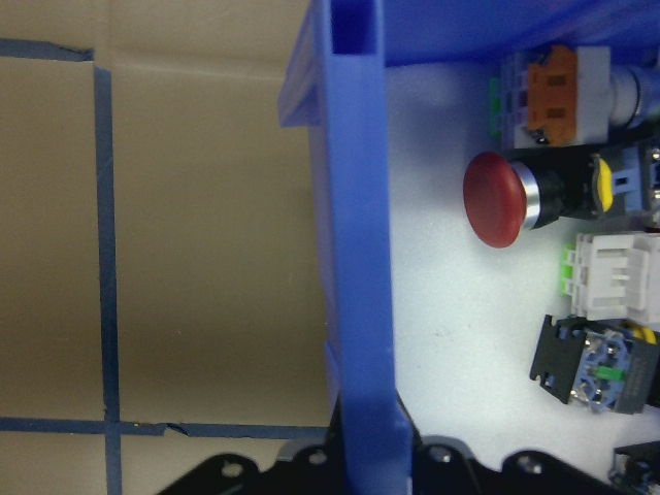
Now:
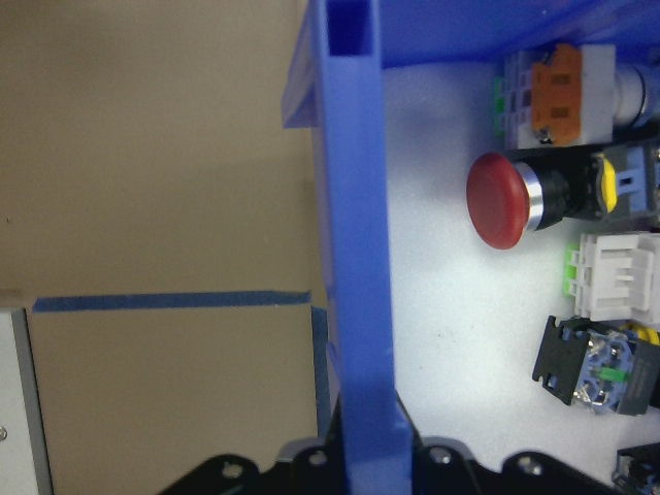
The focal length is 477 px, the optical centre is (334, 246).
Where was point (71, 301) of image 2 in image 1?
out of view
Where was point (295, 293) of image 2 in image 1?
[78, 52]
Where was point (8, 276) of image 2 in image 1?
out of view
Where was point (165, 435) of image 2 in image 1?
out of view
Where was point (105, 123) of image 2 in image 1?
out of view
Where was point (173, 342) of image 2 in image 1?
out of view
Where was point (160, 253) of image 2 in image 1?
out of view
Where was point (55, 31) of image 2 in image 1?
out of view
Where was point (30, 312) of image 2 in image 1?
out of view
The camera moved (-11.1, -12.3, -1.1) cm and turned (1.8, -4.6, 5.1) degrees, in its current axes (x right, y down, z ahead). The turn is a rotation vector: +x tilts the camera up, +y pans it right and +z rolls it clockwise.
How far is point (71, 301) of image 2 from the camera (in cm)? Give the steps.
Match in image 1: out of view, so can't triangulate
Depth ≈ 30.5 cm
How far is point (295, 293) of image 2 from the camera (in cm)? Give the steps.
Match in image 1: (78, 52)
Lens distortion: small
Without the rotation = (78, 52) rotated by (-1.8, 4.6, -5.1) degrees = (113, 97)
Shift in y = 97 - 293 = -196 px
Pixels from centre = 97 - 246 = -149 px
Depth = (focal length · move down - pixels from centre · move ahead) / shift = (477 · (-12.3) - (-149) · (-1.1)) / (-196) = (-5867.1 - 163.9) / (-196) = -6031 / (-196) = 30.8 cm
